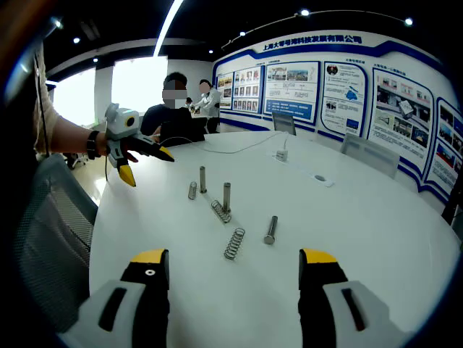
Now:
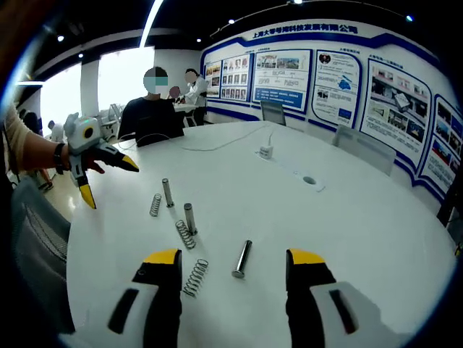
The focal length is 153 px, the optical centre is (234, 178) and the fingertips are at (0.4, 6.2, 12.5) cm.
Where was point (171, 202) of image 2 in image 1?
[205, 189]
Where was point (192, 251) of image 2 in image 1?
[228, 225]
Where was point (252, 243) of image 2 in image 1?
[277, 219]
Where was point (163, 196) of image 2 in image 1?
[198, 183]
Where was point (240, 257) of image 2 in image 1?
[269, 227]
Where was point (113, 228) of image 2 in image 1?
[150, 208]
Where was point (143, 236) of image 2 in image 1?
[181, 214]
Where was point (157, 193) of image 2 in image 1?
[192, 181]
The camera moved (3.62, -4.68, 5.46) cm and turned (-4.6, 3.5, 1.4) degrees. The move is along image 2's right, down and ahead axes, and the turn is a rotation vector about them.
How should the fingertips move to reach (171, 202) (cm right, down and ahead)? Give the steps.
Match in image 1: (205, 189)
Lens distortion: too large to triangulate
Estimated depth ≈ 27.1 cm
Right of the camera ≈ -11.9 cm
Down from the camera ≈ 4.5 cm
Offset = (right, down, depth) − fingertips = (-11.9, 4.5, 27.1) − (0.4, 6.2, 12.5) = (-12.3, -1.7, 14.6) cm
Is that point where the fingertips would close? no
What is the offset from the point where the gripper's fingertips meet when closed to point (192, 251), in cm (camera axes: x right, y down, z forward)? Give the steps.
Match in image 1: (228, 225)
Lens distortion: too large to triangulate
Estimated depth ≈ 19.7 cm
Right of the camera ≈ -6.0 cm
Down from the camera ≈ 10.6 cm
Offset = (right, down, depth) − fingertips = (-6.0, 10.6, 19.7) − (0.4, 6.2, 12.5) = (-6.4, 4.4, 7.2) cm
Is that point where the fingertips would close? no
